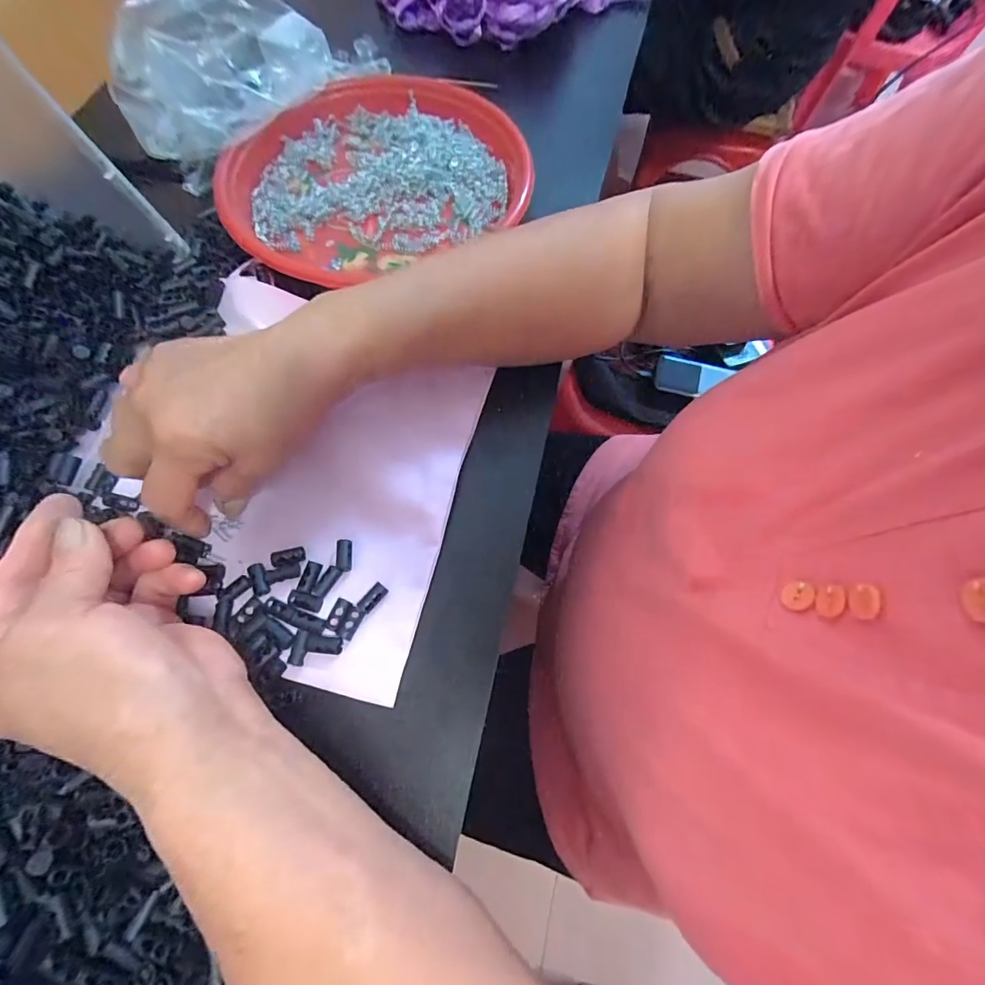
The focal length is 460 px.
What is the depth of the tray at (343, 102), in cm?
37.0
